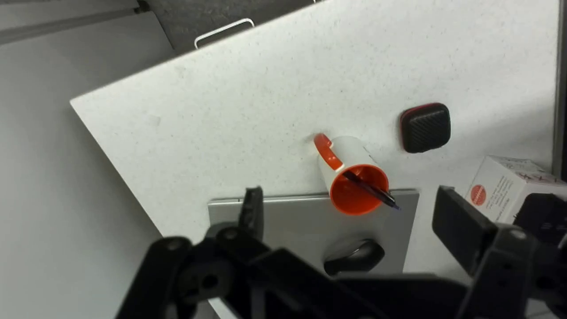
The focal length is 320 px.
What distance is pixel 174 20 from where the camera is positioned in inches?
52.93

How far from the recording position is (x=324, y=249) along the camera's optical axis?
23.51 inches

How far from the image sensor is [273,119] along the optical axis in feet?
1.622

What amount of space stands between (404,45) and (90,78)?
64.7cm

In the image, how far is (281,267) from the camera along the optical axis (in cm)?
9.1

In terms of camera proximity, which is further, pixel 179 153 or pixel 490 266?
pixel 179 153

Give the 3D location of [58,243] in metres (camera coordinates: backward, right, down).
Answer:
(-0.491, -0.341, 0.125)

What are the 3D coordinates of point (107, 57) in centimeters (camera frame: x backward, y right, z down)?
(-81.5, -44.4, -25.9)

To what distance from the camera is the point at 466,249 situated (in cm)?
13.3

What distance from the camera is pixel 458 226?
13.9 centimetres

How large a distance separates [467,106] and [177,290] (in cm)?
53.4

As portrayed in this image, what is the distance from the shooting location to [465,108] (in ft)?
1.664

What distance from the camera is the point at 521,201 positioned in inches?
18.88

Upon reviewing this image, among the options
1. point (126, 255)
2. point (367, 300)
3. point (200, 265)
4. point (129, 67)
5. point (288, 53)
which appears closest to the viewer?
point (367, 300)

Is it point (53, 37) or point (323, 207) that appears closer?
point (323, 207)

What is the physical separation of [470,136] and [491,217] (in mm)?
135

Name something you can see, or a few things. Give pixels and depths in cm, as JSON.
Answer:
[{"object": "cup", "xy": [351, 150], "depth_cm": 46.8}]

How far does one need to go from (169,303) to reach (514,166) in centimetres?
58.8
